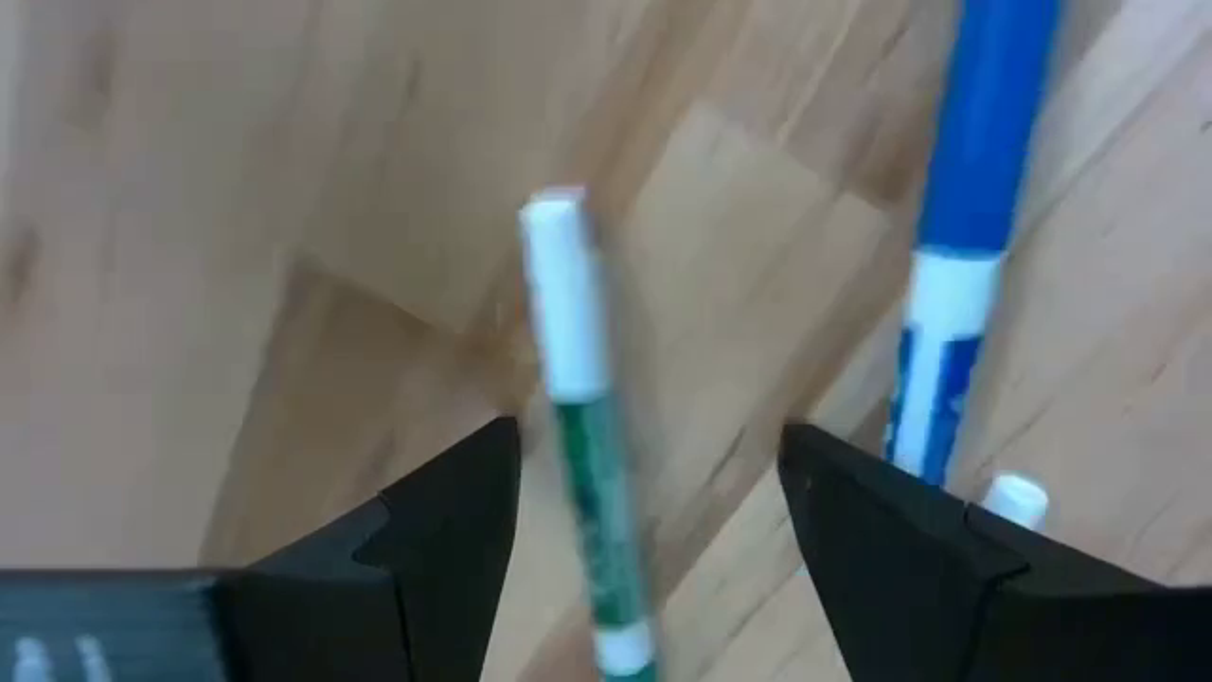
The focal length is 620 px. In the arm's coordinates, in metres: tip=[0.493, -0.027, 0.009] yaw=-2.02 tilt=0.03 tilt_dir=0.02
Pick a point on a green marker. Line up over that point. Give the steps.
Green marker: pixel (576, 436)
Where the gripper would land: (667, 452)
Offset right in the picture ≈ -0.016 m
Offset up in the picture ≈ 0.010 m
Picture right, in the arm's axes = (cos(yaw), sin(yaw)) = (cos(-2.02), sin(-2.02)) = (-0.434, -0.901)
Picture up, in the arm's axes = (-sin(yaw), cos(yaw)) = (0.901, -0.434)
Move = offset right * picture right + offset up * picture up = -0.016 * (-0.434, -0.901) + 0.010 * (0.901, -0.434) = (0.016, 0.010) m
Target = tip + move = (0.493, -0.027) + (0.016, 0.010) = (0.509, -0.017) m
Distance to move = sqrt(0.016^2 + 0.010^2) = 0.019 m
Lined up before moving (within 0.02 m)? 0.019 < 0.02, so yes
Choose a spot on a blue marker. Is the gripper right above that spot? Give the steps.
Blue marker: pixel (962, 247)
Where the gripper would land: (667, 452)
Offset right in the picture ≈ 0.034 m
Offset up in the picture ≈ 0.040 m
Picture right, in the arm's axes = (cos(yaw), sin(yaw)) = (cos(-2.02), sin(-2.02)) = (-0.434, -0.901)
Picture up, in the arm's axes = (-sin(yaw), cos(yaw)) = (0.901, -0.434)
Move = offset right * picture right + offset up * picture up = 0.034 * (-0.434, -0.901) + 0.040 * (0.901, -0.434) = (0.021, -0.048) m
Target = tip + move = (0.493, -0.027) + (0.021, -0.048) = (0.514, -0.075) m
Distance to move = sqrt(0.021^2 + (-0.048)^2) = 0.052 m
Lined up (within 0.02 m)? 0.052 >= 0.02, so no
